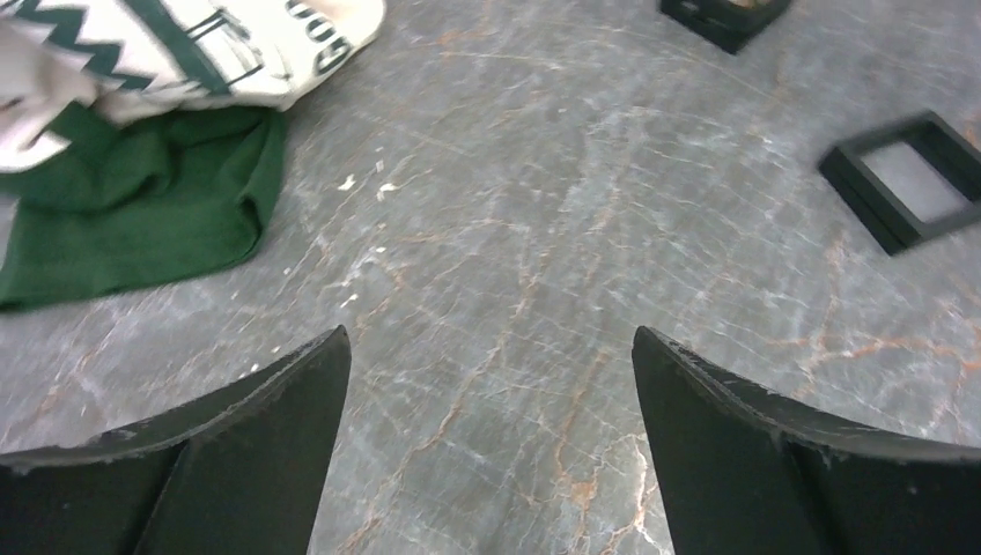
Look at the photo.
Laterally, the small black square box at (924, 132) lies away from the gripper tips by 0.257 m to the right.
